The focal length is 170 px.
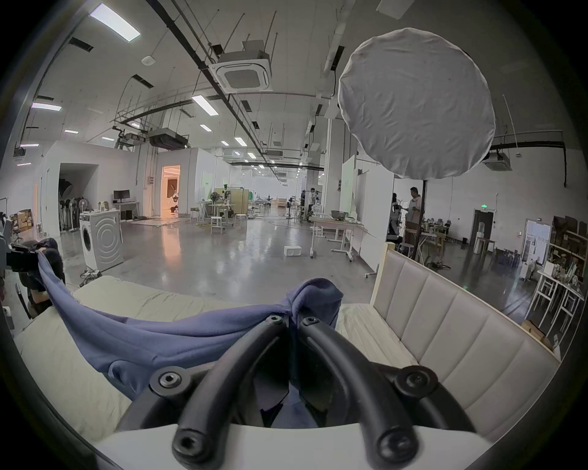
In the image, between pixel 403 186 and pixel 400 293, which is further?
pixel 403 186

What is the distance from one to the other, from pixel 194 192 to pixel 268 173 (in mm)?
3122

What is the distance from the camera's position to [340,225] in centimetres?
317.1

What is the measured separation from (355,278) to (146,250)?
391.5 centimetres

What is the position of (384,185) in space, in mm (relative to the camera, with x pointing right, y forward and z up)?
(1393, 2386, 772)

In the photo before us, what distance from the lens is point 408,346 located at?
1.778 feet

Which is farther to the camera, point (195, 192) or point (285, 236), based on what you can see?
point (195, 192)

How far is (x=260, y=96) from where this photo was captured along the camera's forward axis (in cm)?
503.1

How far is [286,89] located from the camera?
4549mm

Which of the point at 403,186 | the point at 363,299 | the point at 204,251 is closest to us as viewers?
the point at 363,299

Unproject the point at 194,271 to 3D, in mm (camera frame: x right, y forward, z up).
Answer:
(-1420, 2194, -524)

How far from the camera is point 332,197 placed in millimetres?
5587

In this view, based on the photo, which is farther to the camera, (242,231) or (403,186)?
(403,186)

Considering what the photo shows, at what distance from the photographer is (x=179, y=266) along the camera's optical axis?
7.496ft

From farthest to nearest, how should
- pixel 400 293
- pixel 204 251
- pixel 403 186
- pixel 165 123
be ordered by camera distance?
pixel 403 186
pixel 165 123
pixel 204 251
pixel 400 293

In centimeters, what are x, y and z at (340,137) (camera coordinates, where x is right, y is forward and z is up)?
(160.4, 526.3, 338.8)

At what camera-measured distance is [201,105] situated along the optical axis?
3.155 m

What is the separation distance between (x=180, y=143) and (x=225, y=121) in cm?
202.6

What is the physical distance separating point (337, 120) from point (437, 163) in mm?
5819

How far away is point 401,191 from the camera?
766.0 cm

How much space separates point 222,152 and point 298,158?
3.464 meters

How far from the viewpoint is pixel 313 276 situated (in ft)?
7.969

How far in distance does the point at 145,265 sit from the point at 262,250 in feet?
7.317
